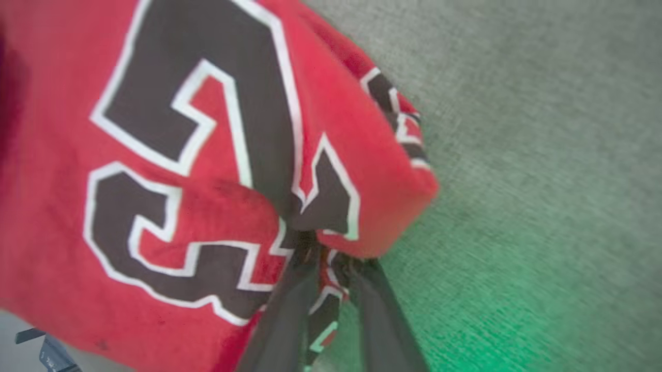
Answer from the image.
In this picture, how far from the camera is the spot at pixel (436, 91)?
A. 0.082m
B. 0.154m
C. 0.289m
A

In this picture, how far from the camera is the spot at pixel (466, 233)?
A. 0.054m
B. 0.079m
B

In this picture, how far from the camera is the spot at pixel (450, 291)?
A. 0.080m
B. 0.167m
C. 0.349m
A

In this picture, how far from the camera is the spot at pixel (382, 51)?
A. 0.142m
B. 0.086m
B

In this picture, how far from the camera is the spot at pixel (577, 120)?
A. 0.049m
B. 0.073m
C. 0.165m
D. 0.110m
B

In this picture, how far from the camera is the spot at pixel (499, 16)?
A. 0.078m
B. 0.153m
A

